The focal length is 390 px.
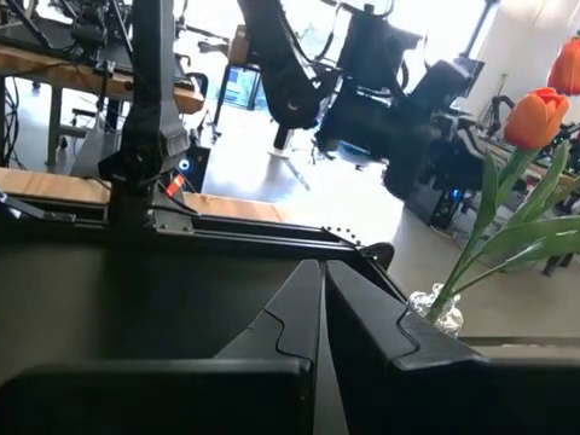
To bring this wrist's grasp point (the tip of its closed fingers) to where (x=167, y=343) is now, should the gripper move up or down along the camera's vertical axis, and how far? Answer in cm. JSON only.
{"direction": "down", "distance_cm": 10.7}

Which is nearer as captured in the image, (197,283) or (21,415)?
(21,415)

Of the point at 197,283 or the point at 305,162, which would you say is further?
the point at 305,162

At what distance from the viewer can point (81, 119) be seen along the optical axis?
2.797 metres

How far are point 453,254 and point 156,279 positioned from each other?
2.969 meters

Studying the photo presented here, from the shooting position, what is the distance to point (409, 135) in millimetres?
389

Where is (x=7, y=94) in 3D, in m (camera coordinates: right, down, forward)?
(-0.965, -0.419, 1.335)

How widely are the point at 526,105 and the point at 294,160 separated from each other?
12.769ft

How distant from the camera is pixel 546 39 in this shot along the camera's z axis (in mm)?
3778

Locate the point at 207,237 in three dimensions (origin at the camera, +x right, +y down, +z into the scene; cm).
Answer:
(-11.6, 2.8, 55.4)

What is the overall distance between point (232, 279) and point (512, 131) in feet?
1.186

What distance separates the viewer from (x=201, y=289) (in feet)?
1.571

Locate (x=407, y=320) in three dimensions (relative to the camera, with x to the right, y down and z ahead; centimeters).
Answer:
(2.1, 1.9, 7.1)

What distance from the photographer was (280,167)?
376.4 centimetres

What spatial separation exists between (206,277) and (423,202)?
330.9 cm

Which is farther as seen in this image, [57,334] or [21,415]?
[57,334]

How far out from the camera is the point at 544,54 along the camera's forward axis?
3.754 m

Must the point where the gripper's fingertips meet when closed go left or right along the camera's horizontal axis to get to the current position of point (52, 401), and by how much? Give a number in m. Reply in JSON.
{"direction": "left", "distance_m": 0.032}

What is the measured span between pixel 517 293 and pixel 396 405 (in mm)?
3154

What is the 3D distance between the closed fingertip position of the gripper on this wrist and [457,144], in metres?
0.316

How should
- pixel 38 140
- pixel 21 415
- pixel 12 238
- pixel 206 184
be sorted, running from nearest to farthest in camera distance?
pixel 21 415
pixel 12 238
pixel 38 140
pixel 206 184

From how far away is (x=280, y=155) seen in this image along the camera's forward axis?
4098 millimetres

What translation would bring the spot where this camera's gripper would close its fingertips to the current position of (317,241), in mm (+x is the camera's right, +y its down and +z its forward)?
(34, 22, 549)

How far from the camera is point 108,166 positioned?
484mm

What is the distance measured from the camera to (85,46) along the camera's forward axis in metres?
1.248

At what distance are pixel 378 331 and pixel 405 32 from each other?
0.391 meters

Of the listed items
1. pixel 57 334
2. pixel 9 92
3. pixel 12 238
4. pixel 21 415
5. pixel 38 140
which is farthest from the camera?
pixel 38 140
